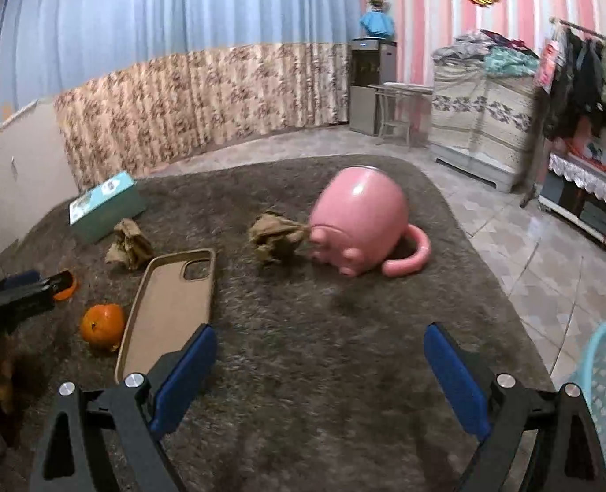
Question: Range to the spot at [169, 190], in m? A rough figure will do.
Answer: 0.37 m

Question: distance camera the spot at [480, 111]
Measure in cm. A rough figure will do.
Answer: 135 cm

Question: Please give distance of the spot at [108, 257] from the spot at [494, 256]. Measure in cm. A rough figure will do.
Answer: 127 cm

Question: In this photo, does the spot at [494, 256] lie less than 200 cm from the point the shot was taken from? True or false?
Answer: True

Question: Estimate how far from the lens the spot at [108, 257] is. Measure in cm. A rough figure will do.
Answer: 24 cm

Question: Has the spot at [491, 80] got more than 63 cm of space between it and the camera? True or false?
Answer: True

